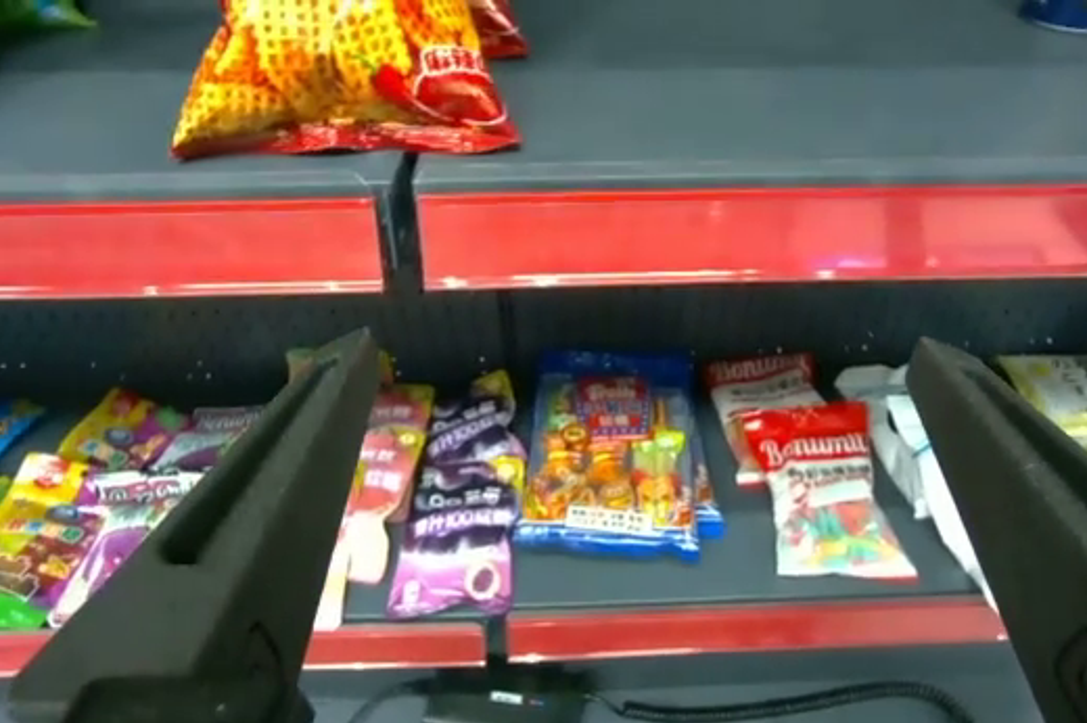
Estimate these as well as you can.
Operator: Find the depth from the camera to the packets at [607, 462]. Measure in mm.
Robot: 619 millimeters
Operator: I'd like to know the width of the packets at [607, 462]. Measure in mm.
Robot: 152 millimeters
